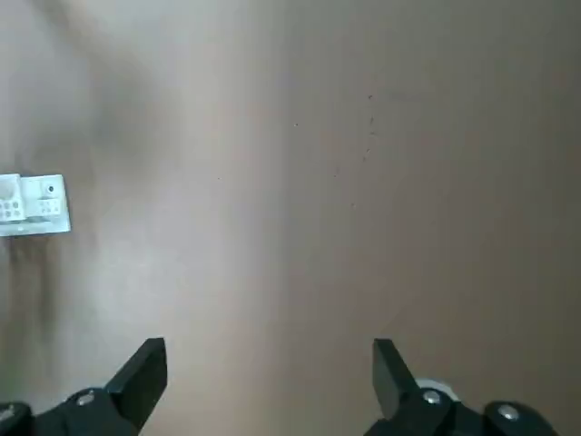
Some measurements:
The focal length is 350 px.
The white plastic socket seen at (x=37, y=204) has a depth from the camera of 24.0 inches.
